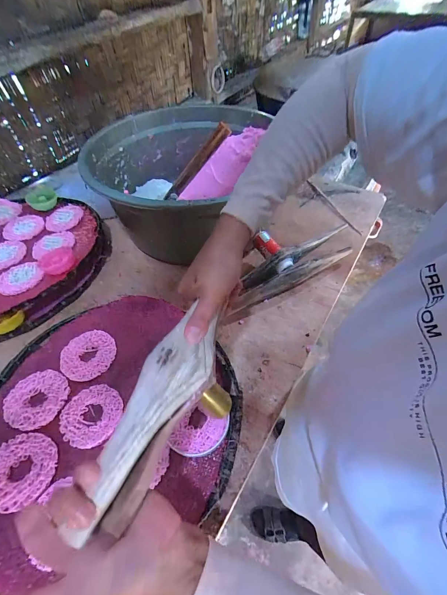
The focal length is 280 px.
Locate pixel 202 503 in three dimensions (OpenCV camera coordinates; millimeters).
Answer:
(-24, 230, 316)

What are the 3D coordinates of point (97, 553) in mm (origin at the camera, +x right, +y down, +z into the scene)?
(-90, 184, 203)

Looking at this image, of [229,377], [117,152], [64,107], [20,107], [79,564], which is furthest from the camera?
[64,107]

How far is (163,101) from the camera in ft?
3.69

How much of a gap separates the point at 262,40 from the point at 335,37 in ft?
3.56

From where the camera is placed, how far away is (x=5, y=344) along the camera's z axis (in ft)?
1.50

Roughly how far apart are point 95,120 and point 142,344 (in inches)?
32.54

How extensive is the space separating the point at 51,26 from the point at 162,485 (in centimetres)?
101.0

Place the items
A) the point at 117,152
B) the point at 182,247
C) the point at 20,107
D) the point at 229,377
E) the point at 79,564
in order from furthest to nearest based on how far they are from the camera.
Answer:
the point at 20,107 > the point at 117,152 > the point at 182,247 > the point at 229,377 > the point at 79,564

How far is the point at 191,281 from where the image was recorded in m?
0.30

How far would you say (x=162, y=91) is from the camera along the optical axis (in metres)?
1.07

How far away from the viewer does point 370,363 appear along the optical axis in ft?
0.82

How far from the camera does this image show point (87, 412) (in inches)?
15.12

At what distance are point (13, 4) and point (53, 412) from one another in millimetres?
861

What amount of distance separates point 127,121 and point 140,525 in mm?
698

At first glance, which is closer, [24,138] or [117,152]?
[117,152]

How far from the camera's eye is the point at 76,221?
0.59 m

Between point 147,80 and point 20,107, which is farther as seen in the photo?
point 147,80

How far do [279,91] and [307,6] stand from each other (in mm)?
1369

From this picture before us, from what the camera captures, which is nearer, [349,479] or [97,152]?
[349,479]

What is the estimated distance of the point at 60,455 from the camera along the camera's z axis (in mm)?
353

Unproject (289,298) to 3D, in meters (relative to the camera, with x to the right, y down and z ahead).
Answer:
(0.119, 0.001, 0.515)

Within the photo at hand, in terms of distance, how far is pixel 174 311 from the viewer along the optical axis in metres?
0.47
